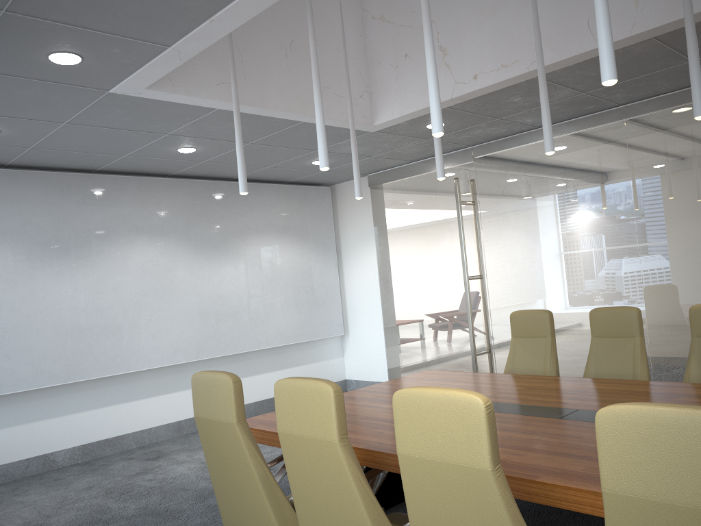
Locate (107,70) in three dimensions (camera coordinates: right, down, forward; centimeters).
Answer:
(-175, -138, 436)

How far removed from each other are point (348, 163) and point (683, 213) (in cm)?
424

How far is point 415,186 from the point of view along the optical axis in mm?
8980

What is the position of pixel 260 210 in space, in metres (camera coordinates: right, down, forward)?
(-1.35, -0.79, 9.12)

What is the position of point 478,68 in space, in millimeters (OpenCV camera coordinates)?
(1183, -1794, 5593)

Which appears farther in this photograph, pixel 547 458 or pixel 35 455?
pixel 35 455

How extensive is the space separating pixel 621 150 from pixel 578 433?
4.53 meters

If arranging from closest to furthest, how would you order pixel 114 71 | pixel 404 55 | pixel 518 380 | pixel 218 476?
1. pixel 218 476
2. pixel 114 71
3. pixel 518 380
4. pixel 404 55

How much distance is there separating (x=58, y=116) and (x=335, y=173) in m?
4.62

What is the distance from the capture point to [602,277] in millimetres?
7046

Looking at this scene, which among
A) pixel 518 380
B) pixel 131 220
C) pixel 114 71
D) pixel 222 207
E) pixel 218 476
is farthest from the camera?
pixel 222 207

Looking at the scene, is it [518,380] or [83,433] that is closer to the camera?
[518,380]

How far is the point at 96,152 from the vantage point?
21.8ft

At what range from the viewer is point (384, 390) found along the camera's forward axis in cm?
510

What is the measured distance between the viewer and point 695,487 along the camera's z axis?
161cm

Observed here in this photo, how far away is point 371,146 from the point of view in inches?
301

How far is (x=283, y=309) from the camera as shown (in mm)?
9253

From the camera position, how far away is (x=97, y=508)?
18.1 feet

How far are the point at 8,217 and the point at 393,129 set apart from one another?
440cm

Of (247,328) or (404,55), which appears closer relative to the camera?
(404,55)

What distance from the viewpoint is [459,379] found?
209 inches

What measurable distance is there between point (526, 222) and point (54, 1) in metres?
5.92

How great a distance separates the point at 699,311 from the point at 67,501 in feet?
19.2
